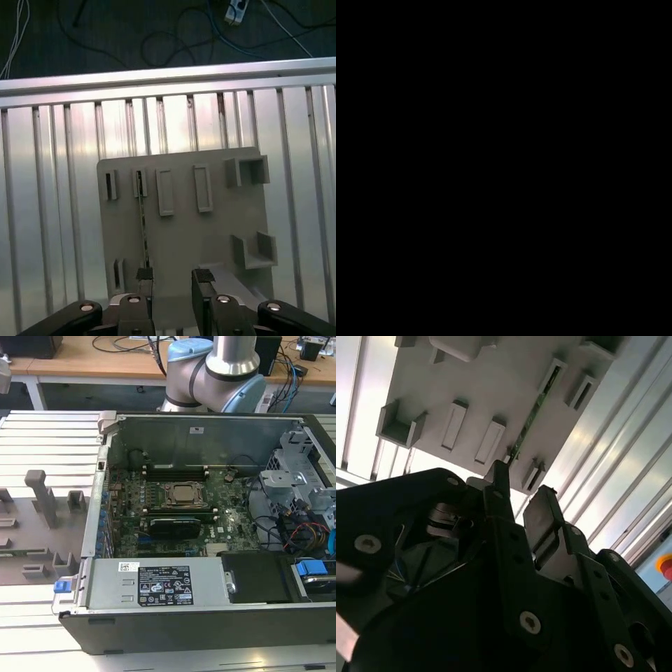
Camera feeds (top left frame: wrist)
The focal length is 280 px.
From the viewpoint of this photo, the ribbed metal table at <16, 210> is 0.336m away.
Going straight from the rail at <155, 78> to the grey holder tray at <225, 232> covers 0.215m.
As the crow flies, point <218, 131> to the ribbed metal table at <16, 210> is 0.276m.
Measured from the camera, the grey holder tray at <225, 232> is 0.348m away.
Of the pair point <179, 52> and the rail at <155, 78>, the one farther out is point <179, 52>.
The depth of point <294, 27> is 1.265m.
